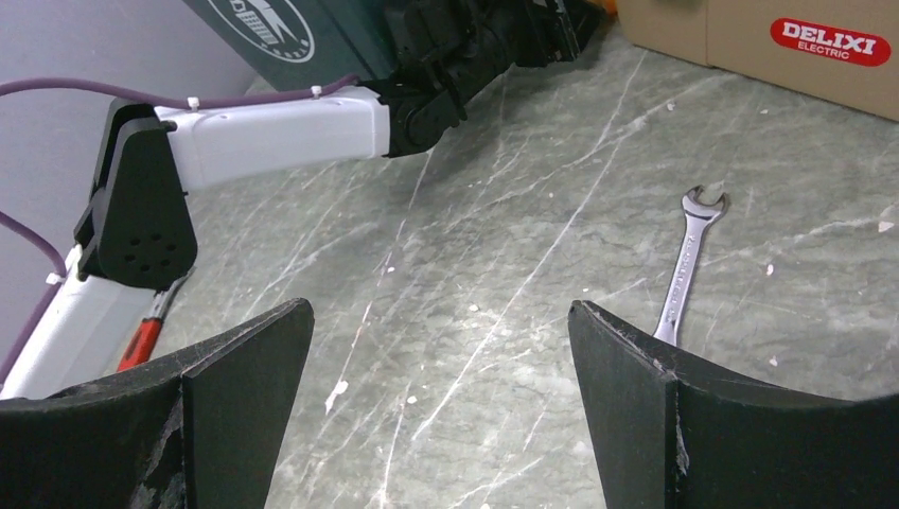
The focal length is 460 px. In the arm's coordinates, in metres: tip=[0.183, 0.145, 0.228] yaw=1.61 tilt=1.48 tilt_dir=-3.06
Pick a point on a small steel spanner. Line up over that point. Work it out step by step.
Small steel spanner: at (690, 256)
Going straight down, the gripper lands at: (591, 445)
Gap right in the image ≈ 0.097 m
Gap up in the image ≈ 0.127 m
Image right, in the arm's axes = (cos(yaw), sin(yaw)) = (cos(1.61), sin(1.61)) = (-0.039, 0.999)
Image up, in the arm's axes = (-sin(yaw), cos(yaw)) = (-0.999, -0.039)
Move = gap right × image right + gap up × image up = 0.097 × (-0.039, 0.999) + 0.127 × (-0.999, -0.039) = (-0.131, 0.092) m
Target = tip + move = (0.183, 0.145) + (-0.131, 0.092) = (0.052, 0.237) m
Length of the move = √((-0.131)² + 0.092²) = 0.160 m
Lined up to begin with (within 0.02 m)? 0.160 ≥ 0.02, so no
